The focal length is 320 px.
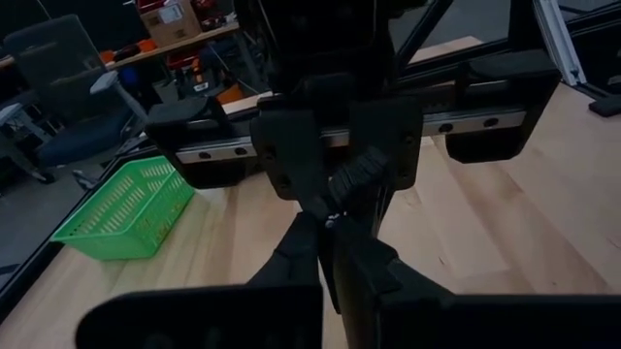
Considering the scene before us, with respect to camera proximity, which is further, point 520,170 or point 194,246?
point 194,246

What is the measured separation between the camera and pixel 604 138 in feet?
1.05

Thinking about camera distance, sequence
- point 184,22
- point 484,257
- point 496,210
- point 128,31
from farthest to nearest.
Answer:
point 128,31 → point 184,22 → point 496,210 → point 484,257

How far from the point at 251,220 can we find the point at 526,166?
0.991 ft

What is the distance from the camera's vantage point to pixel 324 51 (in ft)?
0.46

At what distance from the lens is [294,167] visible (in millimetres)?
135

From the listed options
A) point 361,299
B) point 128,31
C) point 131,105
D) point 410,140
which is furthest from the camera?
point 128,31

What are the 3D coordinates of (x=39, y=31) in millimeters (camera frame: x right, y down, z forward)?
(-1579, -844, 1801)

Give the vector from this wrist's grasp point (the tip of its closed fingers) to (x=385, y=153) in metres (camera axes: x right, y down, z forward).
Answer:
(0.020, -0.029, 0.018)

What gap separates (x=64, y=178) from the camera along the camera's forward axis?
279.6 cm

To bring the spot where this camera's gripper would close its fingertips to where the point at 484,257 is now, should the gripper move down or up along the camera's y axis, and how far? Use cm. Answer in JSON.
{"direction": "down", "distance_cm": 4.6}

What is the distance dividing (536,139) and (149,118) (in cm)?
38.4

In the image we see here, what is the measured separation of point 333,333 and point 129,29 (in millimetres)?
4229

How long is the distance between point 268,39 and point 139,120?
2.22 meters

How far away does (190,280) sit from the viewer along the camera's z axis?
0.32 metres

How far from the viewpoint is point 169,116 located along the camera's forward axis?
0.474ft

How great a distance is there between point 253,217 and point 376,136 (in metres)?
0.27

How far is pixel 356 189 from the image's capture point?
0.12 m

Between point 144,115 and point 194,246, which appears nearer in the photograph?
point 194,246

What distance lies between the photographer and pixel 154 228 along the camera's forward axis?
1.210ft

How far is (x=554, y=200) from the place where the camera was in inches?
10.97

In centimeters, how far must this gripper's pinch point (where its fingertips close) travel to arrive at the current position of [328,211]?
0.9

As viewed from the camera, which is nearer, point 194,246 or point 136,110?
point 194,246

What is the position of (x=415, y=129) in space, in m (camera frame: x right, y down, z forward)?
(0.042, -0.019, 0.127)

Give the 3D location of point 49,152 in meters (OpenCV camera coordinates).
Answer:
(-1.512, -0.142, 1.791)

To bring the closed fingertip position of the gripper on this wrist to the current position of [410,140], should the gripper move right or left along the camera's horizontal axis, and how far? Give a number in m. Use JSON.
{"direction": "right", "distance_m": 0.031}

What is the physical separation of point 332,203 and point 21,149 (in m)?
3.77
